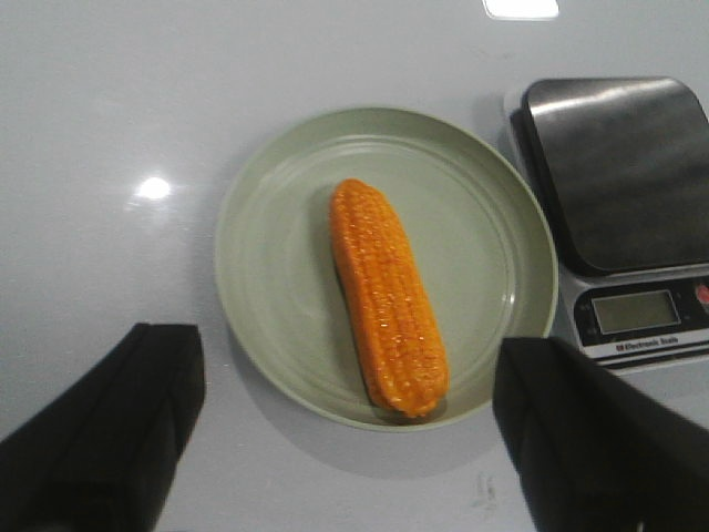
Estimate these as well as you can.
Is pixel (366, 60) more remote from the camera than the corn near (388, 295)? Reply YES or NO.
YES.

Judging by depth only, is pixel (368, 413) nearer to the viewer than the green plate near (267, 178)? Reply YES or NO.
YES.

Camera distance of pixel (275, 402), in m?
The camera is 0.290 m from pixel (275, 402).

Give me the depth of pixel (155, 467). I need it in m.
Roughly 0.081 m.

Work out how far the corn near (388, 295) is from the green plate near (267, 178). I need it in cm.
Close to 10.3 cm.

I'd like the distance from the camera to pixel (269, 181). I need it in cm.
32.3 cm, roughly.

